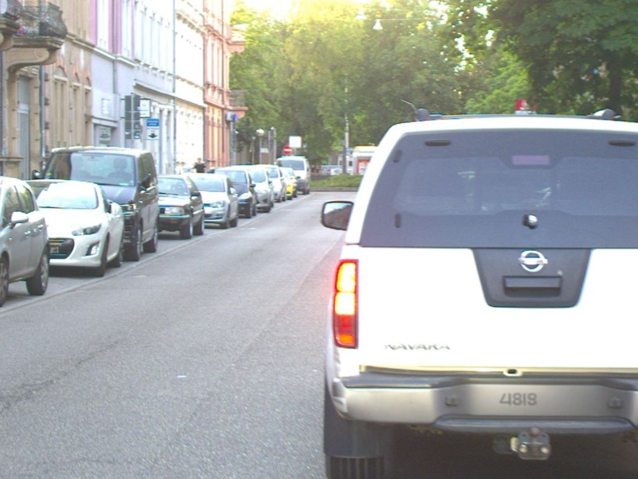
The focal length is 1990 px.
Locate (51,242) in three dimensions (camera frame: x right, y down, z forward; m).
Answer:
(-3.25, 0.04, 24.09)

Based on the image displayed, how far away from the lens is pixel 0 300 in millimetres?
22477

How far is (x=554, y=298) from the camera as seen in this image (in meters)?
8.45

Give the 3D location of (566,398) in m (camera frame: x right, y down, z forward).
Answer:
(1.05, 0.67, 8.45)

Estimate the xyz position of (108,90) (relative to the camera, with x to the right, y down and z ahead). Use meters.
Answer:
(-6.44, -4.51, 60.73)

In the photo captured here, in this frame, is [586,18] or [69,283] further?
[586,18]

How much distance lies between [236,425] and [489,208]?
3080 mm

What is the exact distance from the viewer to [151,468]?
10202 millimetres

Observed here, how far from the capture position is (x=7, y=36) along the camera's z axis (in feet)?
137

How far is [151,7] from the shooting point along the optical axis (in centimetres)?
7175

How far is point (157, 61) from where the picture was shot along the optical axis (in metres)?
72.2

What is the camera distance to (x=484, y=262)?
846 centimetres

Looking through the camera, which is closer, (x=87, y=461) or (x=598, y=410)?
(x=598, y=410)

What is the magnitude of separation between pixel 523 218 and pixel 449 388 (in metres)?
1.65

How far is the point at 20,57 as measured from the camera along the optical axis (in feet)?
154

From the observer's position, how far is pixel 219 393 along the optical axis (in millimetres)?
13357

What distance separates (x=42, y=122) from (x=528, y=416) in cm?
4367

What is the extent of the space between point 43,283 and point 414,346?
18.4 metres

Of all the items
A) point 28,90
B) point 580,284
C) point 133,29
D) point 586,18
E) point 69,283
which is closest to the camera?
point 580,284

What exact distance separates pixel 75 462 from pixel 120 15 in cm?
5416

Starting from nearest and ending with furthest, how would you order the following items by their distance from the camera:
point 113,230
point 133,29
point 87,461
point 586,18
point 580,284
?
point 580,284 < point 87,461 < point 113,230 < point 586,18 < point 133,29

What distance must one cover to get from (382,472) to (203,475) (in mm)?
1064

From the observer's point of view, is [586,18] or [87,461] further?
[586,18]
